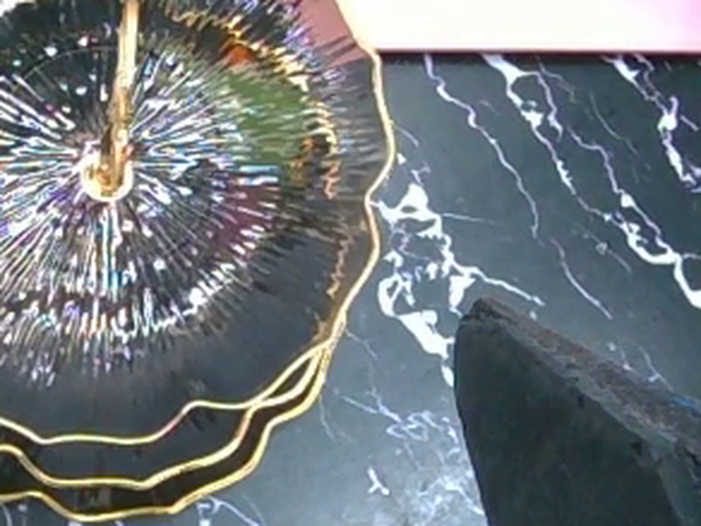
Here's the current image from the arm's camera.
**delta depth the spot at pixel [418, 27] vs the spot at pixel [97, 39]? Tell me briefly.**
304 millimeters behind.

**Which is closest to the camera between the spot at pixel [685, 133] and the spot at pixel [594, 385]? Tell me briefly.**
The spot at pixel [594, 385] is closer.

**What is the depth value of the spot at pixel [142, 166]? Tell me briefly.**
I'd estimate 299 millimeters.

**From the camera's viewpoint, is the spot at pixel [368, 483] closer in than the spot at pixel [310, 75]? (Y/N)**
N.

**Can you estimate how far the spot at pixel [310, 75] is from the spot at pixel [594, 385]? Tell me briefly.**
My estimate is 214 millimeters.

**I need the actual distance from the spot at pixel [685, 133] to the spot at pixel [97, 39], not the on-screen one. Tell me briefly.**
I get 430 millimeters.

